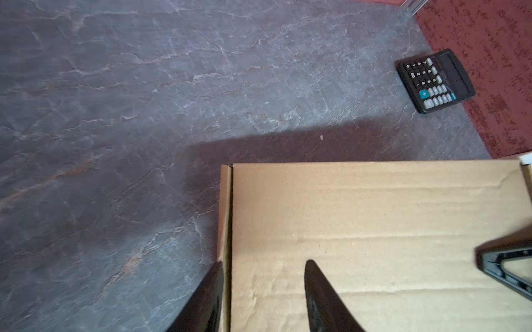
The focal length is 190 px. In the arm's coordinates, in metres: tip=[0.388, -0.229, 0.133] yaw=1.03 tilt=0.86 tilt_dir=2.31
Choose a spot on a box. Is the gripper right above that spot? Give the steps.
Box: at (390, 225)
Where the gripper would land: (238, 259)
Offset right in the picture ≈ 0.127 m
Offset up in the picture ≈ 0.023 m
Picture right, in the arm's axes = (cos(yaw), sin(yaw)) = (cos(1.03), sin(1.03)) = (0.515, 0.857)
Picture up, in the arm's axes = (-sin(yaw), cos(yaw)) = (-0.857, 0.515)
Move = offset right × picture right + offset up × picture up = 0.127 × (0.515, 0.857) + 0.023 × (-0.857, 0.515) = (0.046, 0.121) m
Goal = tip + move = (0.388, -0.229) + (0.046, 0.121) = (0.434, -0.108) m
Distance to move = √(0.046² + 0.121²) = 0.129 m
Lined up (within 0.02 m)? 0.129 ≥ 0.02, so no
